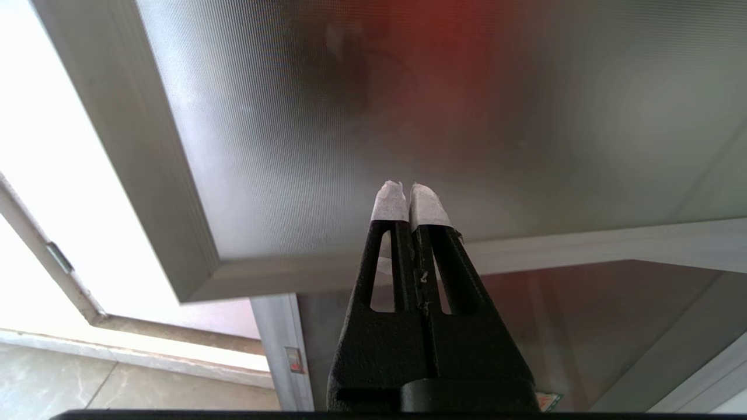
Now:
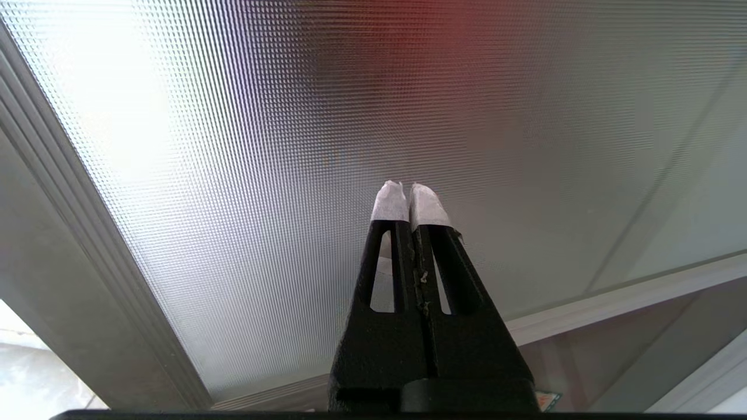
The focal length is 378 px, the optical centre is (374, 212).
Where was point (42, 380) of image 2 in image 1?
[42, 379]
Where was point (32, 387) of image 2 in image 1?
[32, 387]
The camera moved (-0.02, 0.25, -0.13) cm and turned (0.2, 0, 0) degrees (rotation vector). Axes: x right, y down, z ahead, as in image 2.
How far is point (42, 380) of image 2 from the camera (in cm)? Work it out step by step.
Same point in image 1: (42, 379)
Lens distortion: small
Corrected for the turn = (42, 379) rotated by (-0.2, 0, 0) degrees = (41, 381)
Disparity in x = 41 - 42 = -1 px, too small to triangulate
Depth by eye ~ 112.1 cm
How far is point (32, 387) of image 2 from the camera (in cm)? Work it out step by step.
Same point in image 1: (32, 387)
Lens distortion: small
Corrected for the turn = (32, 387) rotated by (-0.2, 0, 0) degrees = (31, 389)
Disparity in y = 389 - 387 = 2 px, too small to triangulate
Depth by eye ~ 110.6 cm
